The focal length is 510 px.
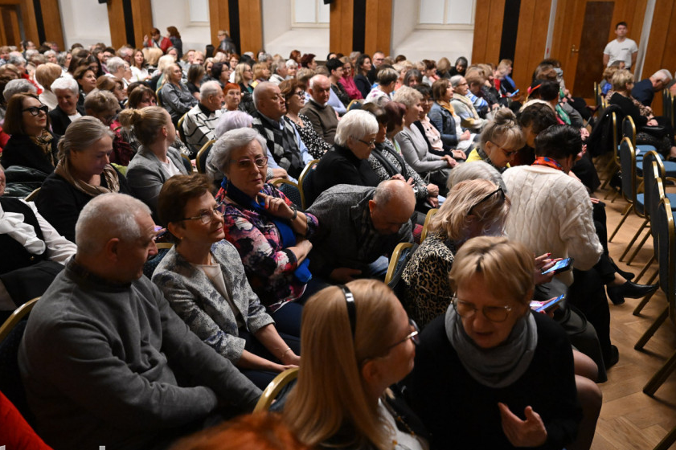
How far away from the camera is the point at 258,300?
7.05 ft

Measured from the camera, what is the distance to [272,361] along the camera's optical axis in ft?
6.84

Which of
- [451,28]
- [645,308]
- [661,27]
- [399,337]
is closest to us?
[399,337]

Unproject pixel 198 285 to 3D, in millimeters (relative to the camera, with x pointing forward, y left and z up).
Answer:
(1874, 507, -220)

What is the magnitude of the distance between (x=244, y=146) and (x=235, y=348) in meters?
0.95

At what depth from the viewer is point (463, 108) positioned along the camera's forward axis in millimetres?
6223

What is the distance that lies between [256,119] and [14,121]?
1.61 meters

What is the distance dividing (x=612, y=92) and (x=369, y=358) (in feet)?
20.2

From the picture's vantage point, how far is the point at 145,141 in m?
3.19

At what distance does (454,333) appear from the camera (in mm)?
1534

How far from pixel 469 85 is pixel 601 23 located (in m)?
4.96

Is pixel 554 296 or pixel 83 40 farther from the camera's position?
pixel 83 40

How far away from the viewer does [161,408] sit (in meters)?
1.53

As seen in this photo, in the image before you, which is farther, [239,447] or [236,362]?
[236,362]

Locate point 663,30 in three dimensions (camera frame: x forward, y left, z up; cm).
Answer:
(932, -603, 359)

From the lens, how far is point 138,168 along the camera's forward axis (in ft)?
10.4

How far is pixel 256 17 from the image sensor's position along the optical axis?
13.1m

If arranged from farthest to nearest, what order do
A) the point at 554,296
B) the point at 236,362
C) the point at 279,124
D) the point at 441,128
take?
the point at 441,128 → the point at 279,124 → the point at 554,296 → the point at 236,362

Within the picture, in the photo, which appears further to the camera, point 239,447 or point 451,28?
point 451,28

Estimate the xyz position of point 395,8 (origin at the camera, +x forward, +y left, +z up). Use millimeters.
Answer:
(11474, -1306, 4878)

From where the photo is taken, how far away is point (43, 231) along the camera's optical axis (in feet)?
7.70

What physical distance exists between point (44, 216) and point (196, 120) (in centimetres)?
241

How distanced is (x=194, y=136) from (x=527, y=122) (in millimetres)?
2917
